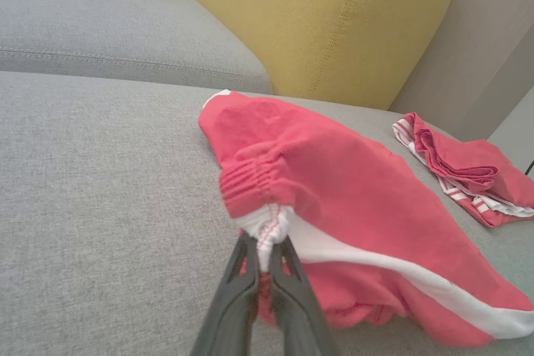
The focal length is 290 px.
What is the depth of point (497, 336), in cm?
18.7
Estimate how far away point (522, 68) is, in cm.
63.3
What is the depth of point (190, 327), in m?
0.14
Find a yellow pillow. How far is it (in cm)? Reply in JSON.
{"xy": [322, 33], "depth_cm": 56.0}
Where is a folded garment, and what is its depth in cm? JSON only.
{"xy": [472, 170], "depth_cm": 32.4}
